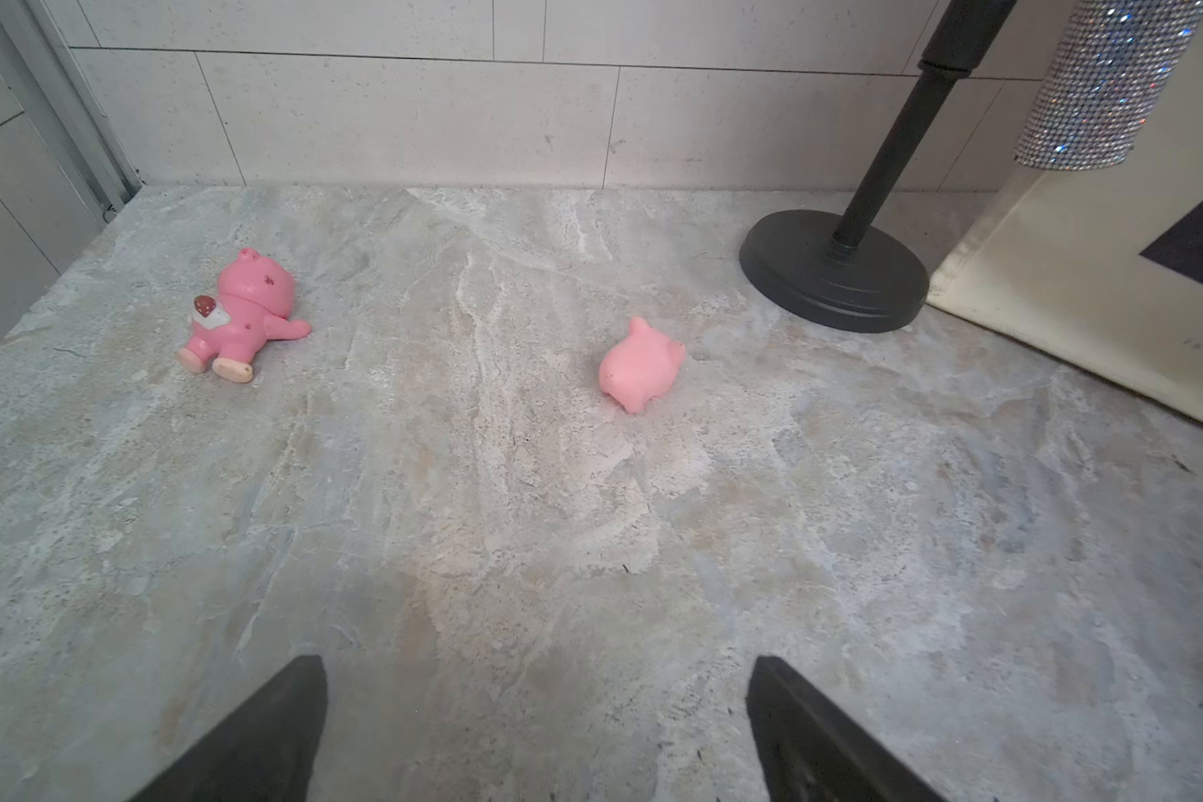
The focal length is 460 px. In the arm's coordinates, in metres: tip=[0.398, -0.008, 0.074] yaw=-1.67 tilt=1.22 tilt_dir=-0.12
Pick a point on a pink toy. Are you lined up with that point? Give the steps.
Pink toy: pixel (237, 321)
Going straight down, the gripper lands at: (530, 740)
Gap right in the picture ≈ -0.143 m
Gap up in the picture ≈ 0.155 m
Picture right, in the arm's axes = (cos(yaw), sin(yaw)) = (cos(-1.67), sin(-1.67)) = (-0.099, -0.995)
Picture up, in the arm's axes = (-sin(yaw), cos(yaw)) = (0.995, -0.099)
Move = gap right * picture right + gap up * picture up = -0.143 * (-0.099, -0.995) + 0.155 * (0.995, -0.099) = (0.168, 0.127) m
New position = tip + move = (0.398, -0.008) + (0.168, 0.127) = (0.566, 0.119) m
Distance to move = sqrt(0.168^2 + 0.127^2) = 0.211 m
Lined up (within 0.02 m)? 0.211 >= 0.02, so no
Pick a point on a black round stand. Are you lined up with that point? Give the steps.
Black round stand: pixel (832, 269)
Going straight down, the gripper lands at: (530, 740)
Gap right in the picture ≈ 0.187 m
Gap up in the picture ≈ 0.228 m
Picture right, in the arm's axes = (cos(yaw), sin(yaw)) = (cos(-1.67), sin(-1.67)) = (-0.099, -0.995)
Picture up, in the arm's axes = (-sin(yaw), cos(yaw)) = (0.995, -0.099)
Move = gap right * picture right + gap up * picture up = 0.187 * (-0.099, -0.995) + 0.228 * (0.995, -0.099) = (0.208, -0.209) m
New position = tip + move = (0.398, -0.008) + (0.208, -0.209) = (0.606, -0.217) m
Distance to move = sqrt(0.208^2 + (-0.209)^2) = 0.295 m
Lined up (within 0.02 m)? 0.295 >= 0.02, so no
